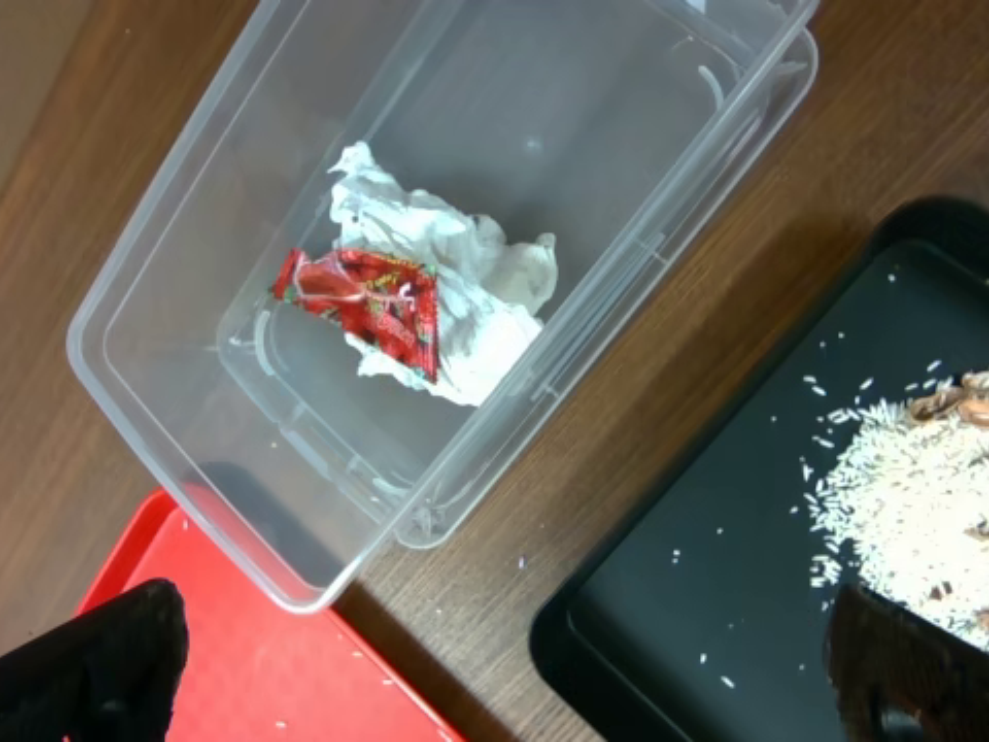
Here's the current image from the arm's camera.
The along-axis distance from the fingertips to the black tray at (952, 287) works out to 8.0 inches.
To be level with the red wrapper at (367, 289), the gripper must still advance 9.8 inches.
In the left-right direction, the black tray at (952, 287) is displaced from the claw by 7.5 inches right.
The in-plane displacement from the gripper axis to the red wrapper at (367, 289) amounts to 2.8 inches left and 1.3 inches down.
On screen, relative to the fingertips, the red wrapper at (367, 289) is higher.
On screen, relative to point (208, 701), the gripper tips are higher.
